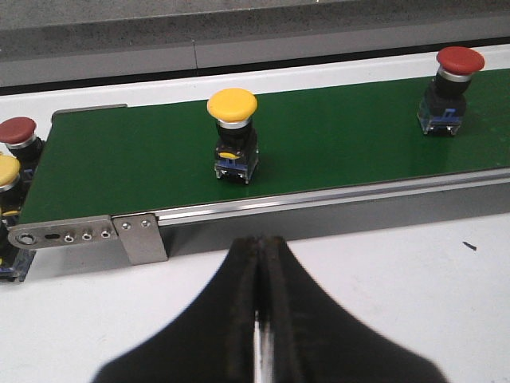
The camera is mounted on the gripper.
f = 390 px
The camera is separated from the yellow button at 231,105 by 29 cm.
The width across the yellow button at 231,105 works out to 4 cm.
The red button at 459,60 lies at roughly 32 cm from the camera.
